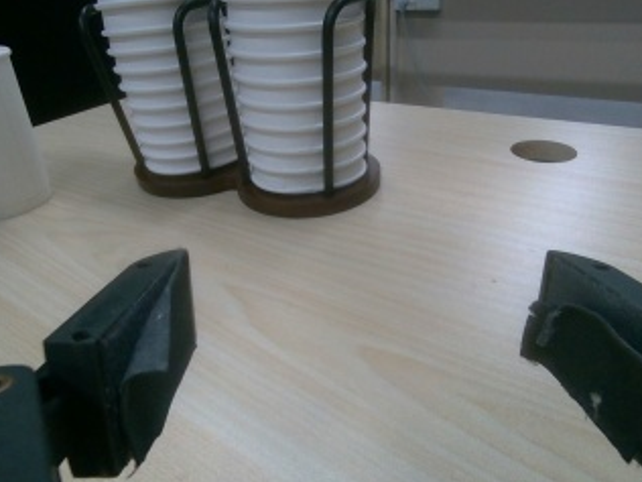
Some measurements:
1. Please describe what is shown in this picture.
The picture shows two open gripper fingers above a light wood-grain table, with stacks of white cups in dark wire holders standing behind them.
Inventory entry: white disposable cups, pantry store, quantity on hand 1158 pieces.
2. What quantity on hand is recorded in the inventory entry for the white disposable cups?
The recorded quantity on hand is 1158 pieces.
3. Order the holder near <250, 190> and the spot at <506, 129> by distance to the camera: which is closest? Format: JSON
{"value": "holder near <250, 190>"}
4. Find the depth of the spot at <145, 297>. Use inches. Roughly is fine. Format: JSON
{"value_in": 3}
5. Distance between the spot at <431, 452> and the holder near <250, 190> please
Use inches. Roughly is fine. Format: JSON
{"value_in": 8}
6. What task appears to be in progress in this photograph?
The gripper is open over the table and holds nothing, so the specific task is not clear.
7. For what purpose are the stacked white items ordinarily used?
Holding beverages
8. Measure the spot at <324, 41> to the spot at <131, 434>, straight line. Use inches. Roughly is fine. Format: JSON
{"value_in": 9}
